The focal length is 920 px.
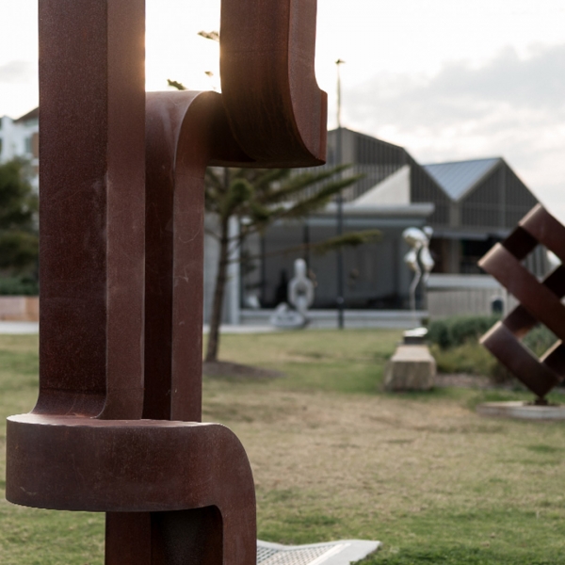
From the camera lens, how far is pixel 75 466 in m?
2.94

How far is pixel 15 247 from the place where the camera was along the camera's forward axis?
25547mm

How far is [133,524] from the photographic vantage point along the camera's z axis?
11.4ft

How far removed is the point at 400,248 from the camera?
3653cm

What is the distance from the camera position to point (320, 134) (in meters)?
3.83

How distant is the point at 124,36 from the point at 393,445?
5501 millimetres

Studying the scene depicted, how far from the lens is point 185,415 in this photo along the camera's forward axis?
372cm

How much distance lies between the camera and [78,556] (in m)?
4.64

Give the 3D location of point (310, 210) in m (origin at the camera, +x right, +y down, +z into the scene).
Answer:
(0.47, -1.22, 15.66)

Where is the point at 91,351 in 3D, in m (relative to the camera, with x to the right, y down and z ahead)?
(-0.67, 0.24, 3.24)

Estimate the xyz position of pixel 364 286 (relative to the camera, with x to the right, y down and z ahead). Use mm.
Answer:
(3535, 182, 39531)

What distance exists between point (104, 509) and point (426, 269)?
684 inches

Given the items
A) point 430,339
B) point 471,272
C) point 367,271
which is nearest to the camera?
point 430,339

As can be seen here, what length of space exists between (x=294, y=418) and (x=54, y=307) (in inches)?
261

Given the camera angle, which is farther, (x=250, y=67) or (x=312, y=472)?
(x=312, y=472)

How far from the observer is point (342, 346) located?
67.4ft

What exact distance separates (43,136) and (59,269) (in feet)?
1.62

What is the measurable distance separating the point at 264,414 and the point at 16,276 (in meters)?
28.8

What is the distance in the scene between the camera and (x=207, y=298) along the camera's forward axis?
1190 inches

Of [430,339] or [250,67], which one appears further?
[430,339]

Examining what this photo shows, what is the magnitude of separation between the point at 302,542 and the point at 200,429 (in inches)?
86.1

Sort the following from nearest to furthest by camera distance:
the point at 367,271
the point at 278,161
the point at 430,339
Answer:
1. the point at 278,161
2. the point at 430,339
3. the point at 367,271

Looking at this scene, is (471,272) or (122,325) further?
(471,272)
